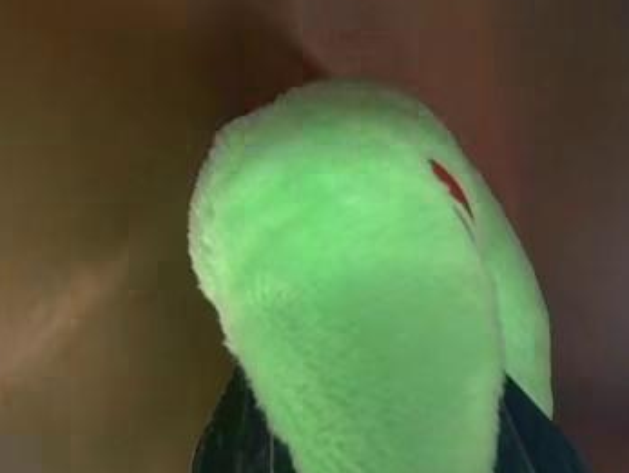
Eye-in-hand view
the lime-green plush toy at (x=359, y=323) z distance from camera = 3 in
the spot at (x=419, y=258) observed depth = 3 in
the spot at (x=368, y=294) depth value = 3 in
